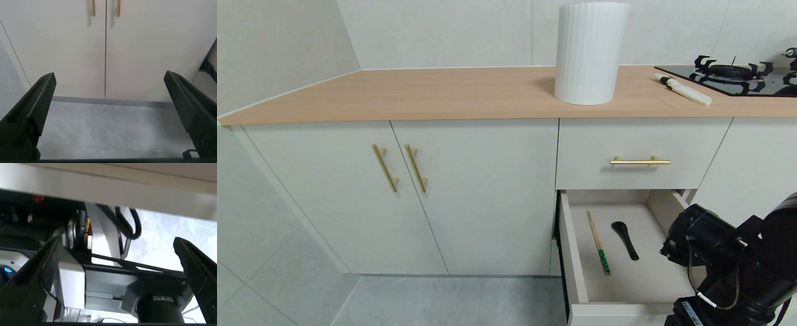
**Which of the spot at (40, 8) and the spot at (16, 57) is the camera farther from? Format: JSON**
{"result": "spot at (16, 57)"}

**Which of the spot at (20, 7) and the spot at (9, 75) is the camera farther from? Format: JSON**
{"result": "spot at (9, 75)"}

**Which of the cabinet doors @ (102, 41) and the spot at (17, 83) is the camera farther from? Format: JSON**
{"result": "spot at (17, 83)"}

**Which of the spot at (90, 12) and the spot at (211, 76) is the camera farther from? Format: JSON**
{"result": "spot at (211, 76)"}

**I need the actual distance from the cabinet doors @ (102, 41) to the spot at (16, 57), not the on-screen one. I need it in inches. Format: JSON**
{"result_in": 16.1}

